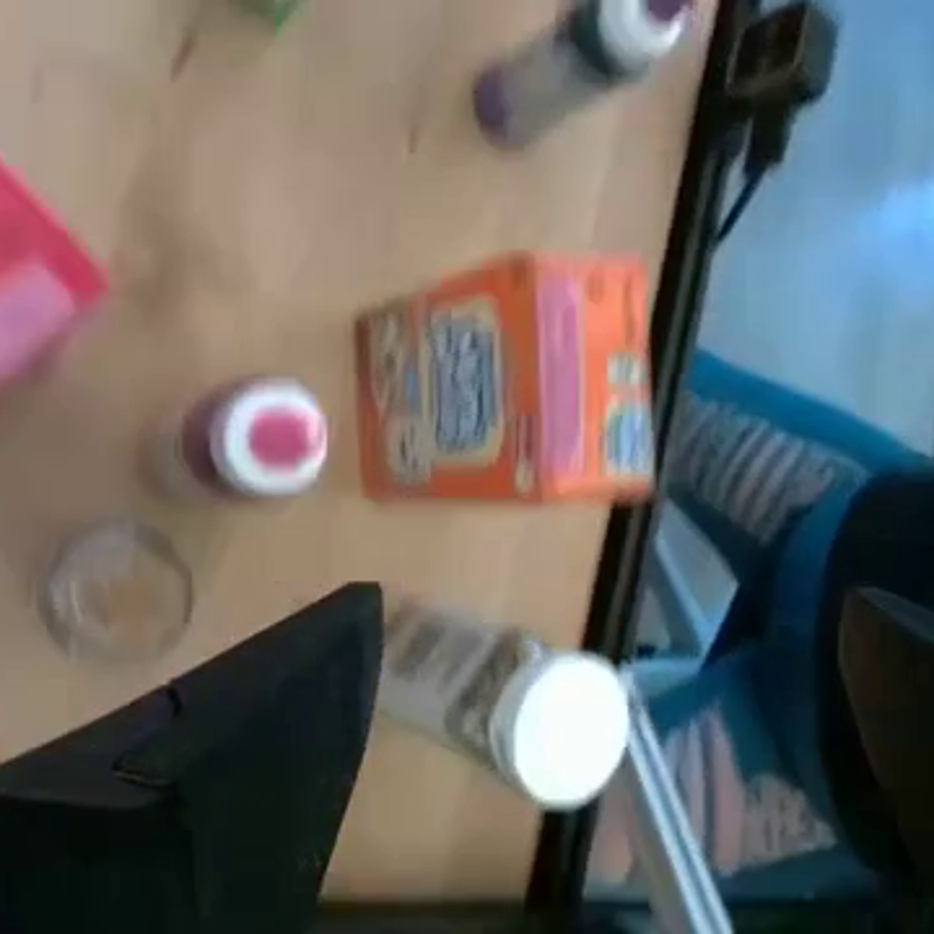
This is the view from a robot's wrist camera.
**Question:** If the red-capped bottle at 250,444 shifted slightly right in the frame, would the horizontal distance between the red-capped bottle at 250,444 and the white-lidded jar shrink?
**Answer:** Yes

**Question:** Sweeping your eyes right to left across the picture, which one do you see second, the red-capped bottle at 250,444 or the white-lidded jar?
**Answer:** The red-capped bottle

